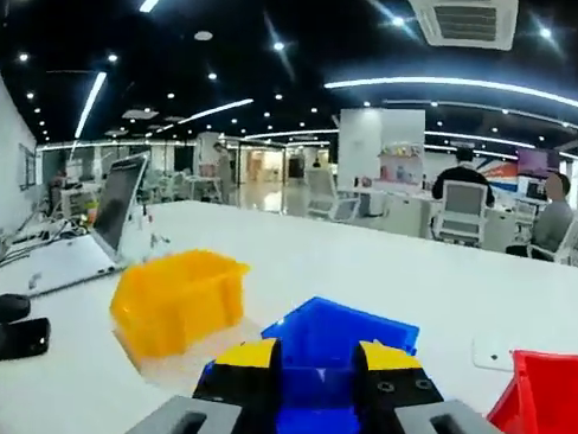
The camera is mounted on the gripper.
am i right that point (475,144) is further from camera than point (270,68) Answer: Yes
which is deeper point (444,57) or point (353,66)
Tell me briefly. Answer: Point (353,66), by depth.
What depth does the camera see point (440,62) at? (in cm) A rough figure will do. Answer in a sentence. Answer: It's about 243 cm away.
